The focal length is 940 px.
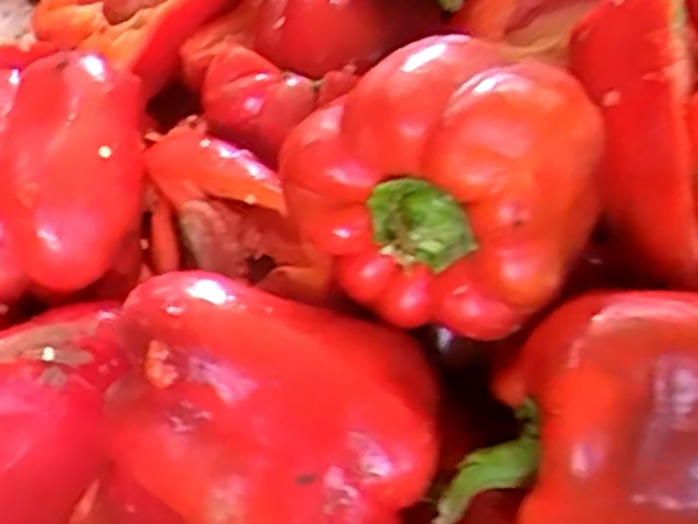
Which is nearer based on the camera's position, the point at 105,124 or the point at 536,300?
the point at 536,300

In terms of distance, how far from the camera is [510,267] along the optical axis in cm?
29.4

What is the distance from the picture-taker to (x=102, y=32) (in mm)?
459

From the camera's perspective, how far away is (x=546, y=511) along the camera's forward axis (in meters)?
0.283

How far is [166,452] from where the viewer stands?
293 mm

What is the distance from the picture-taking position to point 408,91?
0.937 ft

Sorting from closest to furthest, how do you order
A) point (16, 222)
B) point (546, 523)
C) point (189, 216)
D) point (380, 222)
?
point (546, 523) → point (380, 222) → point (16, 222) → point (189, 216)

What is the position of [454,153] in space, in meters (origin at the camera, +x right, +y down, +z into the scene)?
(0.031, -0.032, 0.273)

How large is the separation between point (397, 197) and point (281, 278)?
0.069m

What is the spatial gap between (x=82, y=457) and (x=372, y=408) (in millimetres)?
115

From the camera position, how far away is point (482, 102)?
277 mm

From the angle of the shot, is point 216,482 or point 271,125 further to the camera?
point 271,125

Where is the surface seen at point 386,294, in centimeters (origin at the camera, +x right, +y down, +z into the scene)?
(1.3, 1.1, 31.9)

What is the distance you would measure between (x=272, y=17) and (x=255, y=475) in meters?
0.245

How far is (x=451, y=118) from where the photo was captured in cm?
27.5

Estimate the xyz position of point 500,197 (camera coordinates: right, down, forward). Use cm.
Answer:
(4.5, -1.9, 27.8)

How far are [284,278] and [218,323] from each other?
53 millimetres

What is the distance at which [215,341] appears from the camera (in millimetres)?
301

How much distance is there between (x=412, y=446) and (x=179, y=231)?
16.0 cm

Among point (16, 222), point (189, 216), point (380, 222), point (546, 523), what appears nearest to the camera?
point (546, 523)

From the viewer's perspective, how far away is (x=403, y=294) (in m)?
0.317

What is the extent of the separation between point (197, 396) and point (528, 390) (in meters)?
0.106

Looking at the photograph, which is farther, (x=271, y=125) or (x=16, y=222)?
(x=271, y=125)
